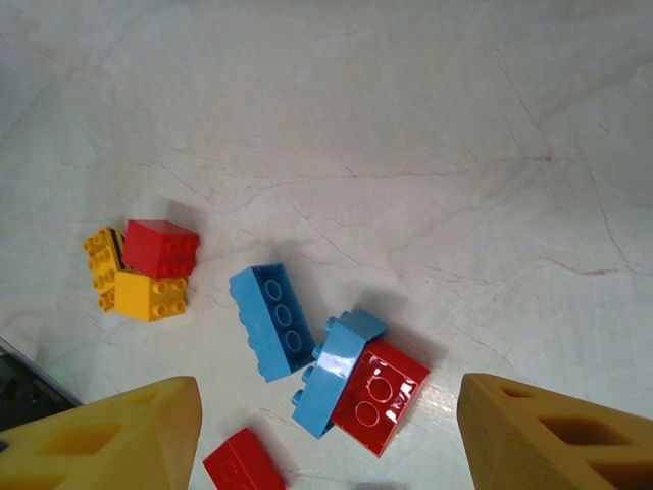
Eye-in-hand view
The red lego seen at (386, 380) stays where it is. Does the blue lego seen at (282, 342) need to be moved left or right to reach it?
right
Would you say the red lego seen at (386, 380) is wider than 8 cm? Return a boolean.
false
